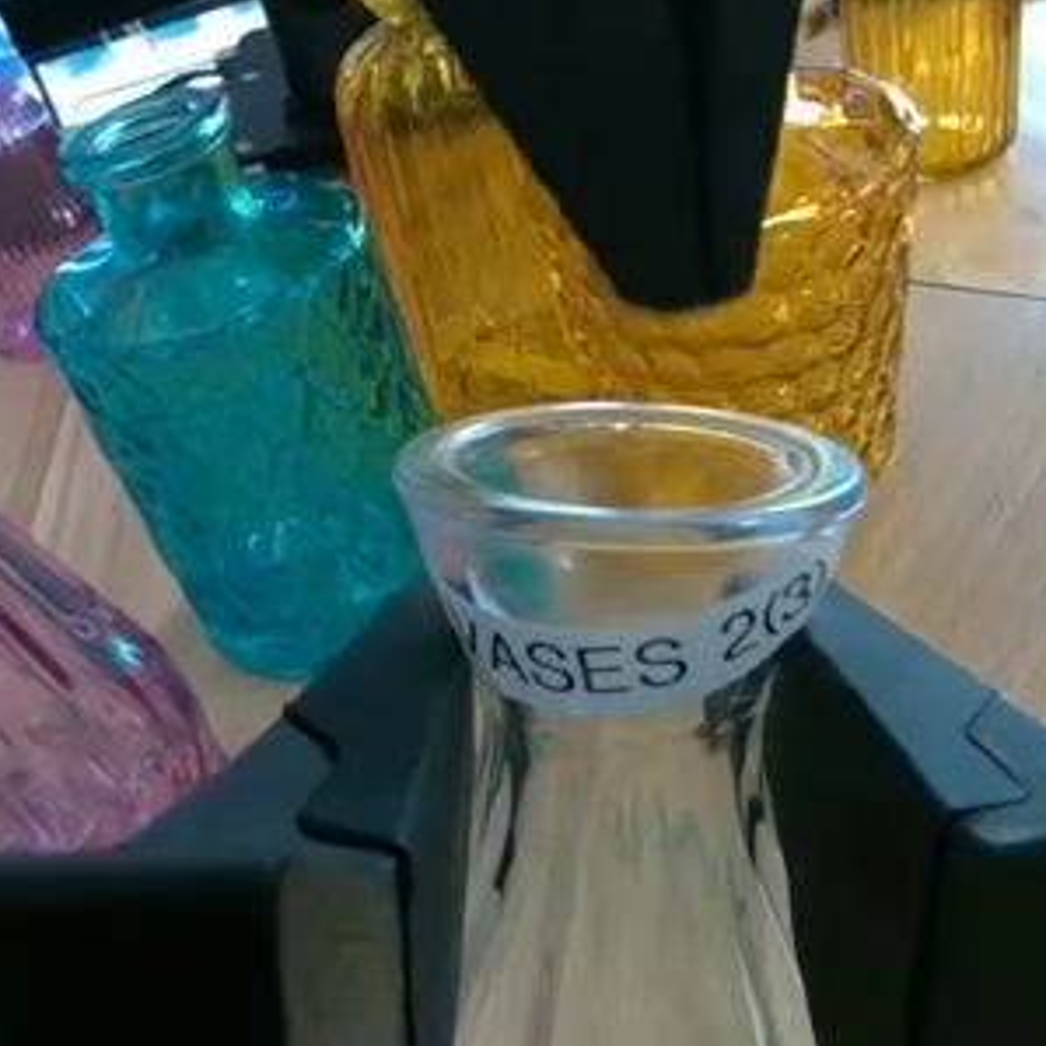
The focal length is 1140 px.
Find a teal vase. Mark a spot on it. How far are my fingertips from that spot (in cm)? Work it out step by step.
Where the fingertips would meet: at (606, 617), depth ≈ 10.9 cm
Teal vase: at (222, 341), depth ≈ 18.5 cm
Ahead = object depth − fingertip depth = 18.5 − 10.9 = 7.6 cm
Right of the fingertips ≈ -5.5 cm
Down from the fingertips ≈ -3.2 cm
Straight-line distance = √(ahead² + right² + down²) = √(7.6² + (-5.5)² + (-3.2)²) = 9.9 cm
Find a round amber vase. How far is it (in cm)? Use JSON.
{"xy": [781, 355], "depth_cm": 20.1}
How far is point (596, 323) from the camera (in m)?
0.210
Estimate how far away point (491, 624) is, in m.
0.080
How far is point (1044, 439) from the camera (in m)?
0.236
